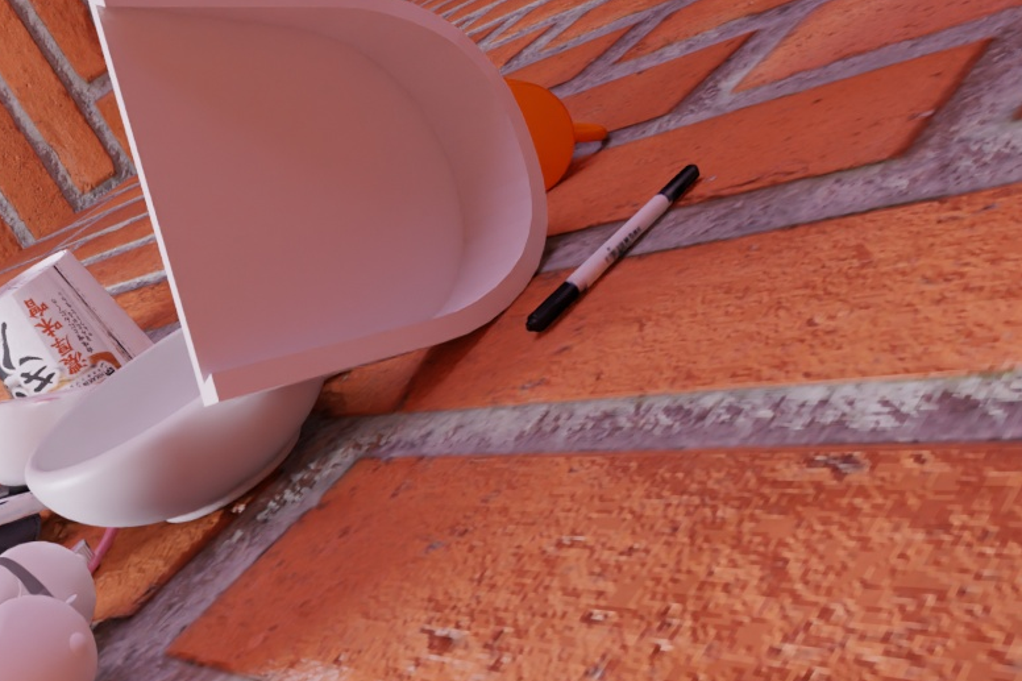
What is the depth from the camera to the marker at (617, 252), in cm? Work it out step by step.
Edges: (528, 330), (697, 168)
Physical size parallel to the image plane ≈ 11.9 cm
Size in pixels = √((697 - 528)² + (330 - 168)²) = 234 px
Focal length ≈ 1210 px
Distance = focal length × physical size / size in pixels = 1210 × 11.9 / 234 = 61.5 cm
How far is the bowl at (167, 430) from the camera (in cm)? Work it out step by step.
Edges: (102, 527), (315, 379)
Physical size parallel to the image plane ≈ 13.5 cm
Size in pixels = √((315 - 102)² + (527 - 379)²) = 259 px
Distance = focal length × physical size / size in pixels = 1210 × 13.5 / 259 = 63.1 cm
